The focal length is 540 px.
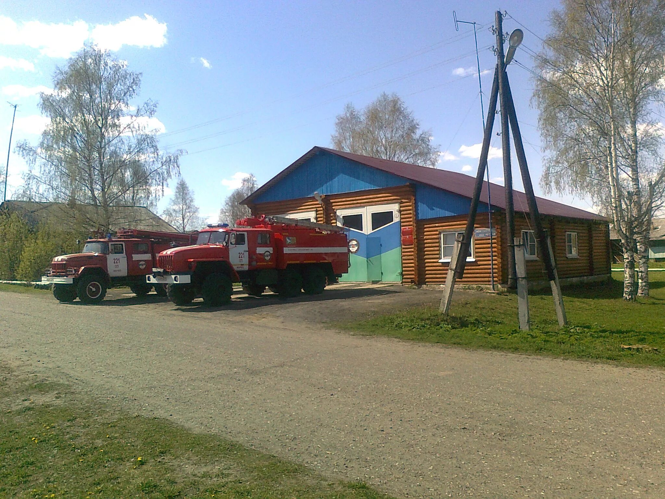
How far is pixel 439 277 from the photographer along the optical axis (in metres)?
21.2

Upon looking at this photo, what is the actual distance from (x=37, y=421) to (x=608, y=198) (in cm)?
1957

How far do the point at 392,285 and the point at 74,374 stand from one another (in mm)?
15681

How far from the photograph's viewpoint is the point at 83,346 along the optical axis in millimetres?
10164

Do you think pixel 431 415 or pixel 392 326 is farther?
pixel 392 326

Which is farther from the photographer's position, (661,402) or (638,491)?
(661,402)

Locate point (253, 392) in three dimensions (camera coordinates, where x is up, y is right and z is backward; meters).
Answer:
(-1.78, -0.98, -6.77)

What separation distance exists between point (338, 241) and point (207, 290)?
19.2 feet

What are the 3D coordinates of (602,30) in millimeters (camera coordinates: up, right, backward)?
(7647, 9441, -19031)

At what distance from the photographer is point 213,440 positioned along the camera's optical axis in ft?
16.7

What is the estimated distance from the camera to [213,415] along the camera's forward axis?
19.3ft

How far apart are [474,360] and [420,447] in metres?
4.07

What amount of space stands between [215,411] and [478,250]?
1559cm

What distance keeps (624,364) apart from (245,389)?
5672 mm

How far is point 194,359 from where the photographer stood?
8.82 metres

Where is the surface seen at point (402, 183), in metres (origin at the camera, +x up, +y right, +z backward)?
(2.67, 2.85, -22.03)

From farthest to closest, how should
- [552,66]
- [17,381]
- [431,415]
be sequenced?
[552,66] > [17,381] > [431,415]

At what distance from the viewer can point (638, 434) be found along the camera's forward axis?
5.01 m

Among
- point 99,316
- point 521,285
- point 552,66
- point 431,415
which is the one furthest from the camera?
point 552,66

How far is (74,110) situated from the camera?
30469 millimetres

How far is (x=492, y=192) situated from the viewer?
24906 millimetres

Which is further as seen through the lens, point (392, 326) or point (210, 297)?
point (210, 297)

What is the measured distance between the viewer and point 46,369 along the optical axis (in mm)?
8352
